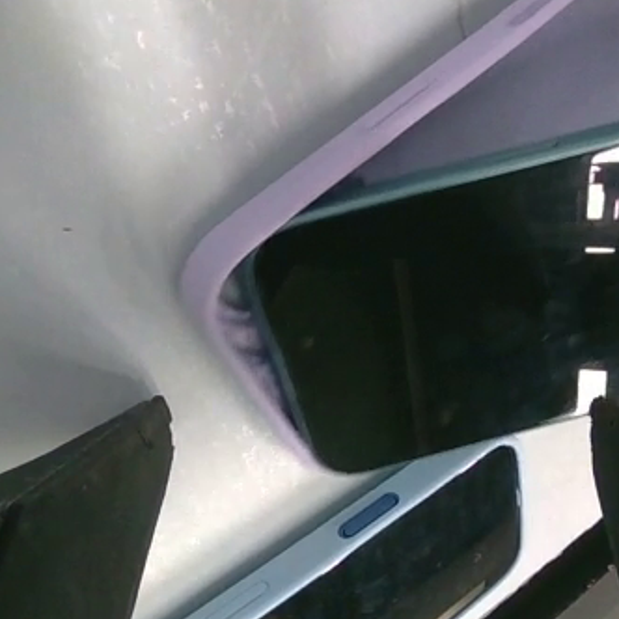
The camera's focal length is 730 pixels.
Hey, is the lilac case at column 610, row 41 within 20 cm of your fingertips right now?
(A) Yes (B) No
Answer:
(A) Yes
